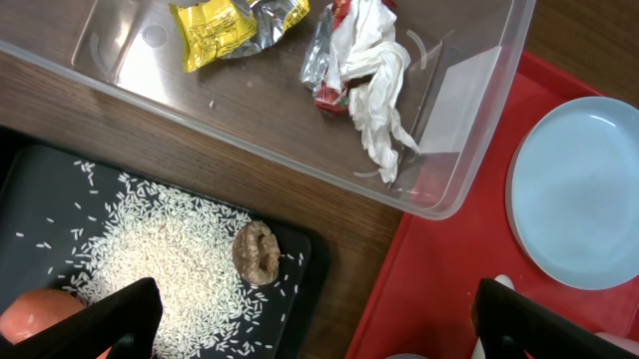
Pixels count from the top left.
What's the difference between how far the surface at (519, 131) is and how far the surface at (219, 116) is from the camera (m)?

0.042 m

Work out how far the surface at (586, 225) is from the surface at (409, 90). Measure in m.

0.231 m

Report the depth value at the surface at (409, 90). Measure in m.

0.302 m

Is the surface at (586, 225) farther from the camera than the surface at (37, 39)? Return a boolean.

true

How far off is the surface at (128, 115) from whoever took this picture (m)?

0.266 m

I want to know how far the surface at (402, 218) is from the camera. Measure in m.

0.300 m

